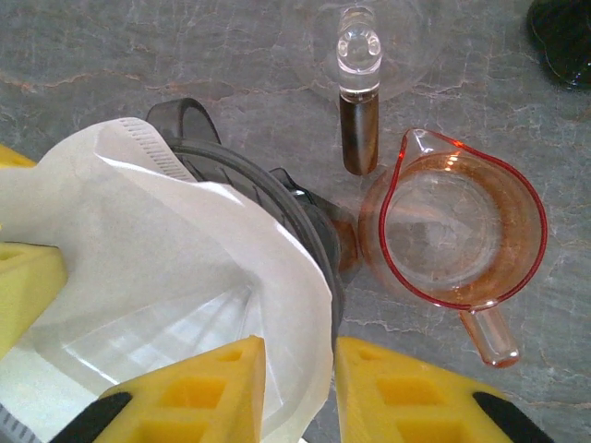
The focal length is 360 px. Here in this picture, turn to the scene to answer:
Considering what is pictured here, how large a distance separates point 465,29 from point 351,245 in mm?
173

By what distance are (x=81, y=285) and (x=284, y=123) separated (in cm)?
19.8

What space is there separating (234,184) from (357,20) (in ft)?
0.373

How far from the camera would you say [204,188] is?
0.298 ft

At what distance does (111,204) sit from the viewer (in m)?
0.111

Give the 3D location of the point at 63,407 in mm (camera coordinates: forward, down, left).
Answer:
(119, 63, 79)

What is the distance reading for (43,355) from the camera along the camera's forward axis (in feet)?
0.397

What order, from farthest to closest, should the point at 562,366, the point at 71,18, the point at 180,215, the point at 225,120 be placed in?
the point at 71,18 → the point at 225,120 → the point at 562,366 → the point at 180,215

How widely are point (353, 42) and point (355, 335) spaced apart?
0.194 meters

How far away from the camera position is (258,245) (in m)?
0.098

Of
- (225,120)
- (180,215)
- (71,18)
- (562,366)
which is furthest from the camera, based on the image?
(71,18)

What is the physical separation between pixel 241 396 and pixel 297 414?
4.8 centimetres

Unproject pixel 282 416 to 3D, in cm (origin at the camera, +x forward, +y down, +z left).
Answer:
(10.4, 5.8, 0.5)

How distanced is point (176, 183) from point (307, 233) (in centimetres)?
3.7

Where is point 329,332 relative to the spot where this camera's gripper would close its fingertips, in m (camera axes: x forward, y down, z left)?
(0.003, -0.005, -0.008)

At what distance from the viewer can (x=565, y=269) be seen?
0.234 m

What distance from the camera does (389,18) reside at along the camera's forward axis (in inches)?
10.49

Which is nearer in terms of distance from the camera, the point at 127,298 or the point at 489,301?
the point at 127,298

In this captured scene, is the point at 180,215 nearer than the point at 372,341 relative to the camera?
Yes

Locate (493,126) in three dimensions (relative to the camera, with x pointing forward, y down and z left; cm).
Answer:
(24.7, -6.3, -13.4)

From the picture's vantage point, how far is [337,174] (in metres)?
0.271

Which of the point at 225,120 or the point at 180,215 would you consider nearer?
the point at 180,215

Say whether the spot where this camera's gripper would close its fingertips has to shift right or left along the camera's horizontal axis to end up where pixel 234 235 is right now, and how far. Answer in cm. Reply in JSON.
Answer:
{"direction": "left", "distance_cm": 1.8}

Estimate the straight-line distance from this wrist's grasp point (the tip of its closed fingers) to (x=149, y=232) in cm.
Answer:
6.1

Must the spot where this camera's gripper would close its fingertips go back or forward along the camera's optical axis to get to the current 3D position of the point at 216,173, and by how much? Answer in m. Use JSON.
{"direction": "forward", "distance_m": 0.018}

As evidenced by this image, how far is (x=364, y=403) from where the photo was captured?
61 millimetres

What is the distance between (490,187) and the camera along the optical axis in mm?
246
